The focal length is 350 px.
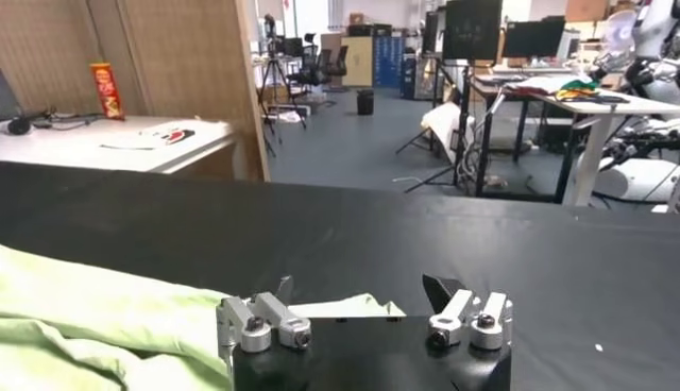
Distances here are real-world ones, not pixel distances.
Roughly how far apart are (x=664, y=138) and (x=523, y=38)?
2.699 meters

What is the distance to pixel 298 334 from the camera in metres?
0.147

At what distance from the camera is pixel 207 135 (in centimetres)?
112.2

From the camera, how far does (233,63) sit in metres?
1.504

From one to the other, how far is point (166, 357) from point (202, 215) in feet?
1.070

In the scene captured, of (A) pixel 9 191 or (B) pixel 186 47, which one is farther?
(B) pixel 186 47

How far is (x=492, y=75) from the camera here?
2.579m

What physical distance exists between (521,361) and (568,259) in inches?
7.86

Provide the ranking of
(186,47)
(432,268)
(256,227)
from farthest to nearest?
(186,47) → (256,227) → (432,268)

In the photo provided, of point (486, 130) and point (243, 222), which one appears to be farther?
point (486, 130)

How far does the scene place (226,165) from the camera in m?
1.338

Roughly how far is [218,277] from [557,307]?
39.2cm

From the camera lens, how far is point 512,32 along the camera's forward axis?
3.451m

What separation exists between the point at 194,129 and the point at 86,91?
1.098 metres

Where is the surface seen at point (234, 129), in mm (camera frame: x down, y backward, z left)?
(-256, -1251, 387)

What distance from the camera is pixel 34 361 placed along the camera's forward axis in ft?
1.010

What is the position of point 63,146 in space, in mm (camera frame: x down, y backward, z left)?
(-164, -1042, 840)

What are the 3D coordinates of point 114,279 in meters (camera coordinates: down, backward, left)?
(0.095, -0.414, 0.272)

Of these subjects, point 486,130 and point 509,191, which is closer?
point 486,130

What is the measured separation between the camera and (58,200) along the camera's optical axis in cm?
66.5

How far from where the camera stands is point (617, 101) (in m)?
1.350

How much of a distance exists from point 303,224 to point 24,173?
73.9cm

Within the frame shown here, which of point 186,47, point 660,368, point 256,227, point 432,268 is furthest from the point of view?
point 186,47
